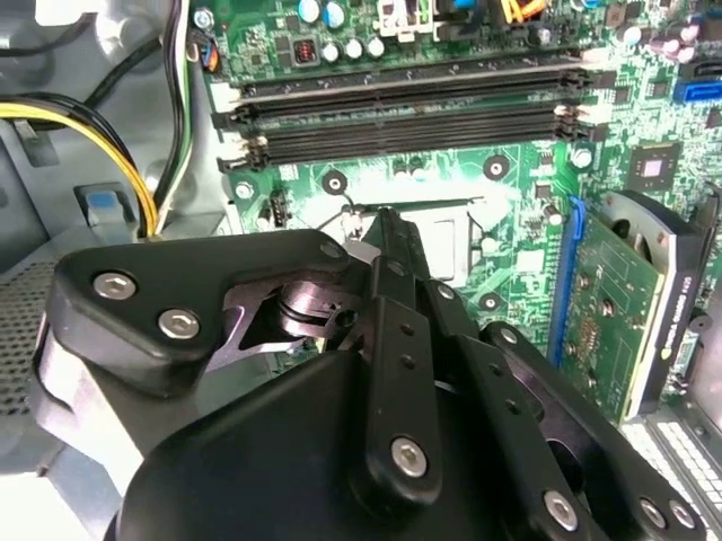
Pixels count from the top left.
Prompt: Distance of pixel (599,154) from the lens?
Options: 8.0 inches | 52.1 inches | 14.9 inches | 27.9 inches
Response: 8.0 inches

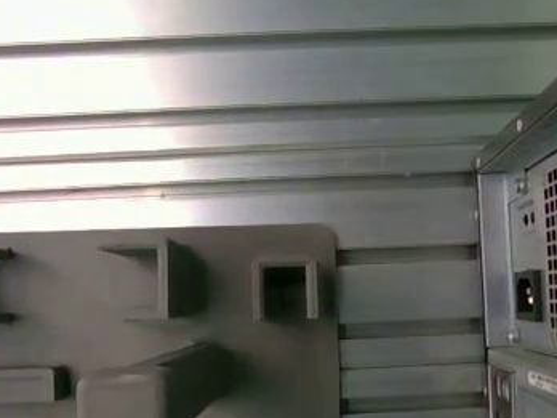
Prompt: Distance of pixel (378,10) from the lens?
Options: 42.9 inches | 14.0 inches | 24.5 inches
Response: 14.0 inches

